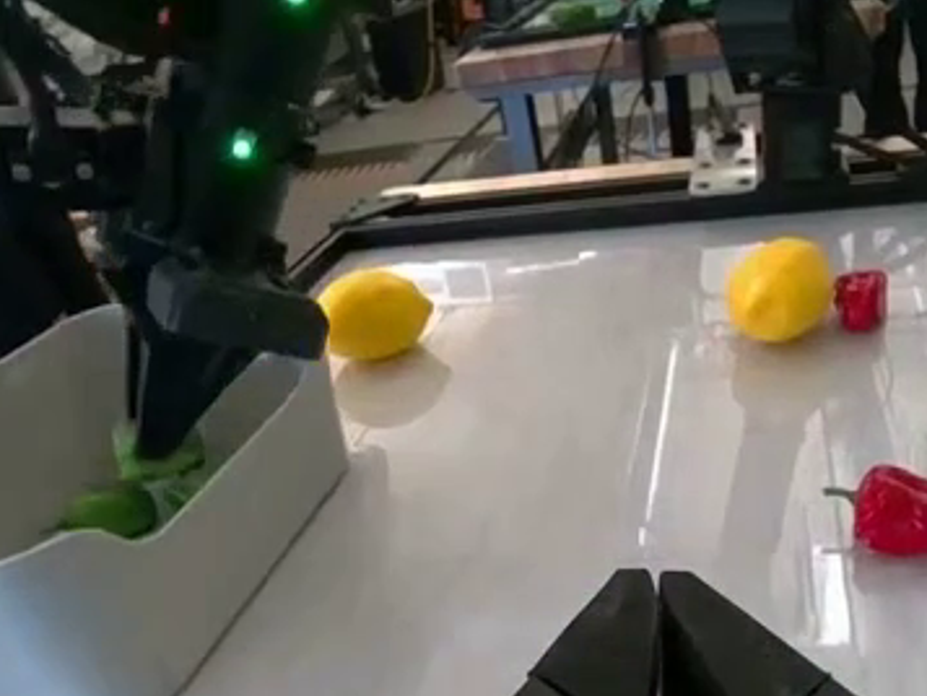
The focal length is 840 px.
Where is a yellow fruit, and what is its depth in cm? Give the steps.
Pixel: (782, 276)
Edge pixels: (728, 290), (832, 290)
Size in the image = 832 - 728 = 104 px
Actual size: about 5.3 cm
Distance = focal length * actual size / size in the image = 840 * 5.3 / 104 = 42.8 cm
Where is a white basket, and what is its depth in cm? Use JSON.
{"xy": [3, 624], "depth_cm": 25.0}
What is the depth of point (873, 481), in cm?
30.0
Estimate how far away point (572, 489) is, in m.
0.363
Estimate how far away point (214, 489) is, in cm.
30.4
